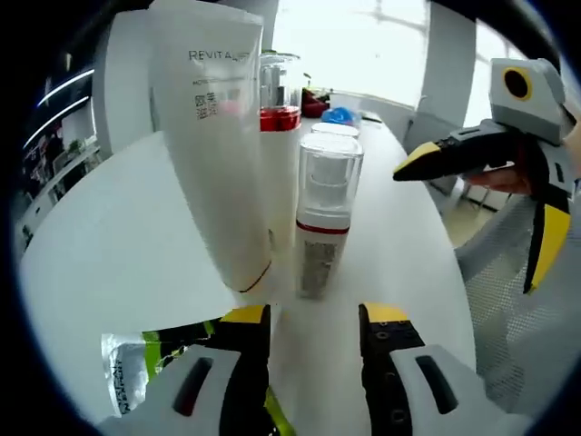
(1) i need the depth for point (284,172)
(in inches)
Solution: 4.6 inches
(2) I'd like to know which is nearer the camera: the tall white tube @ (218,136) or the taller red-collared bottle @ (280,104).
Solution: the tall white tube
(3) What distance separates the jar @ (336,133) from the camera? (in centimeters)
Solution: 9.3 centimeters
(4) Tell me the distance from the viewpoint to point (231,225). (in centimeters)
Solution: 8.2 centimeters
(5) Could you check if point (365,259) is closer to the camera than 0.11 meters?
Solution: no
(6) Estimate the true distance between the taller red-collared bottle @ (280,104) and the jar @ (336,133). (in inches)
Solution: 1.6 inches
